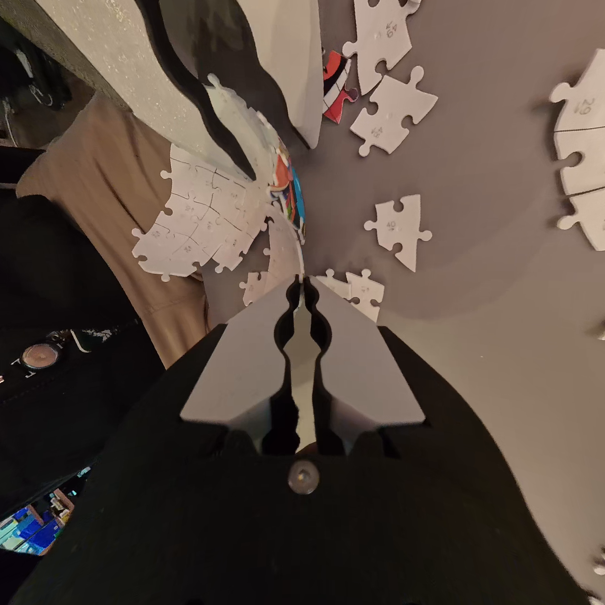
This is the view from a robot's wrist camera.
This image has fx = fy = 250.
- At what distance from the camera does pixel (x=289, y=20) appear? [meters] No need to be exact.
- 0.08 m
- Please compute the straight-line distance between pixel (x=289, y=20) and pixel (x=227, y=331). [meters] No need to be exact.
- 0.10 m
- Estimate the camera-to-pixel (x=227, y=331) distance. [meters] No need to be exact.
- 0.09 m
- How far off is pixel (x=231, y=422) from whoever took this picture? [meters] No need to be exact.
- 0.06 m
